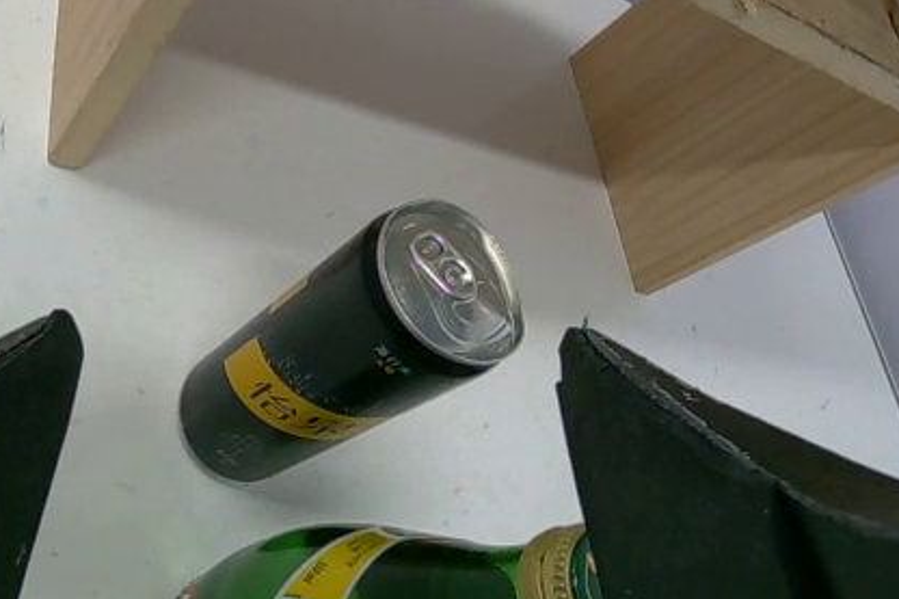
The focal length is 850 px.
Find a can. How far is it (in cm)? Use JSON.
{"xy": [344, 344], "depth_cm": 25.3}
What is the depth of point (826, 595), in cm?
6.6
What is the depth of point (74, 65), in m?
0.346
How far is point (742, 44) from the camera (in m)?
0.524
